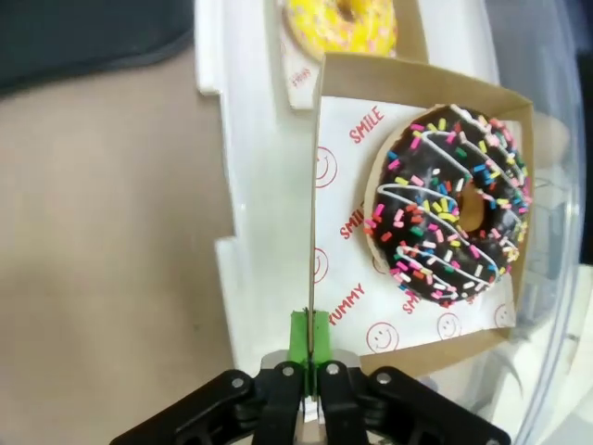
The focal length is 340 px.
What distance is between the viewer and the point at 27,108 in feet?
0.577

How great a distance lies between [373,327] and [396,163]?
0.265 ft

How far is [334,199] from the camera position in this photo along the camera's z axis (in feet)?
0.461

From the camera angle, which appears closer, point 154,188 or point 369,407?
point 369,407

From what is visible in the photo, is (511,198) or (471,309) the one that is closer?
(511,198)

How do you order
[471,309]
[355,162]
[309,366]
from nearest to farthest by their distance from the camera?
1. [309,366]
2. [355,162]
3. [471,309]

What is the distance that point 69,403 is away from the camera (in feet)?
0.722

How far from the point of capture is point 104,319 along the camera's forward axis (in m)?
0.224

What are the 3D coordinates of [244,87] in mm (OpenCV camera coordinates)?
(-38, -101, 221)

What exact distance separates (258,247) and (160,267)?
7.5 centimetres

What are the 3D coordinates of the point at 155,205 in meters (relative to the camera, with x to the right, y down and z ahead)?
(-0.102, -0.017, 0.226)

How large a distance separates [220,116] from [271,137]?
0.041 metres

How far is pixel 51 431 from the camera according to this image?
8.44 inches

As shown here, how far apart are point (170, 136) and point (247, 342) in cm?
16.2

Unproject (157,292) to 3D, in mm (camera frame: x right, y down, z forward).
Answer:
(-107, 48, 237)

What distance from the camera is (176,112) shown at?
21.9cm

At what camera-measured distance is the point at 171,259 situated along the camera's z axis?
0.777 feet

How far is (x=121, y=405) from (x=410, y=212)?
0.281 meters

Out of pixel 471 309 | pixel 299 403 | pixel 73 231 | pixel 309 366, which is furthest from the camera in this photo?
pixel 73 231

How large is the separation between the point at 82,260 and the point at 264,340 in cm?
15.4

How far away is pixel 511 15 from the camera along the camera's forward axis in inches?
11.91

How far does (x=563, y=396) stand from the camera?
622mm

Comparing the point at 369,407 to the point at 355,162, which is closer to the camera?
the point at 369,407
